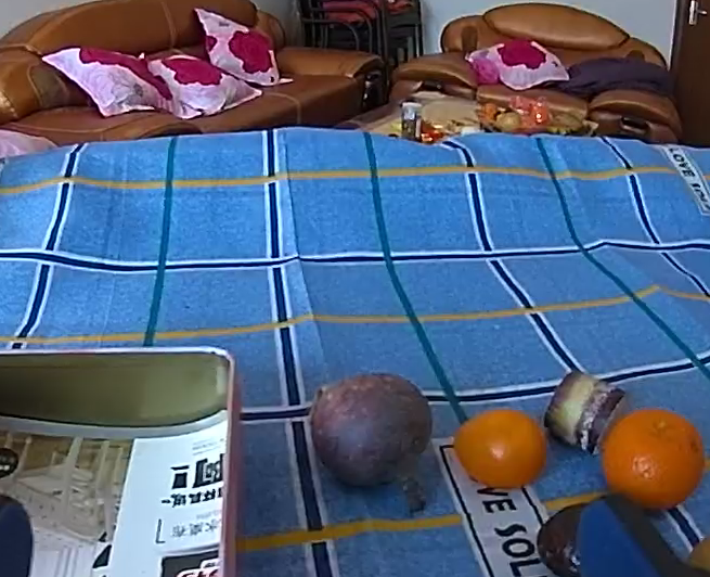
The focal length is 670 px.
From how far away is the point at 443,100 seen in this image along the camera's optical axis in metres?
2.724

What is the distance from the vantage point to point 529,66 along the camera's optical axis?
3272mm

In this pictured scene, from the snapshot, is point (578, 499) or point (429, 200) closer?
point (578, 499)

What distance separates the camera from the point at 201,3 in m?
3.127

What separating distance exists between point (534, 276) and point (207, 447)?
10.55 inches

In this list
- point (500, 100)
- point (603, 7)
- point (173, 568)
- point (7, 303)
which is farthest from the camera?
point (603, 7)

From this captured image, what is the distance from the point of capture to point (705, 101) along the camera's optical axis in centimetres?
375.1

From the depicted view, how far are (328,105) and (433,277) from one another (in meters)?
2.742

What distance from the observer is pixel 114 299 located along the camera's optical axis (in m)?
0.399

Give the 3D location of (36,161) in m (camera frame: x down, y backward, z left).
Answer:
(-0.102, -0.471, 0.248)

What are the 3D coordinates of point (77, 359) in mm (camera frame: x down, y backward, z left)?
(30, -268, 120)

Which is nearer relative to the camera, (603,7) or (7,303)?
(7,303)

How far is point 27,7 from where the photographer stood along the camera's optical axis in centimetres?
241.2

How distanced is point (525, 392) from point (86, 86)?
226.3 cm

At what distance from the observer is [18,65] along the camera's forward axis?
2.139m

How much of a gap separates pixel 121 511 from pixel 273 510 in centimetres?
6.2

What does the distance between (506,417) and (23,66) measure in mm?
2438

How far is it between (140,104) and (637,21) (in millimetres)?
3161

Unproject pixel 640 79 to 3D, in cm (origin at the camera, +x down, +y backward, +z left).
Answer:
(-116.2, -333.3, -160.2)

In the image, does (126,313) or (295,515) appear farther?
(126,313)

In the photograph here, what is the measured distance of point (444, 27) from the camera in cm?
387.1

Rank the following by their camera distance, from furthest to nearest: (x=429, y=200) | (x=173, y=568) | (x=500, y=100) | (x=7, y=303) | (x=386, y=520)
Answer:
(x=500, y=100), (x=429, y=200), (x=7, y=303), (x=386, y=520), (x=173, y=568)

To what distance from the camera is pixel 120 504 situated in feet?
0.813
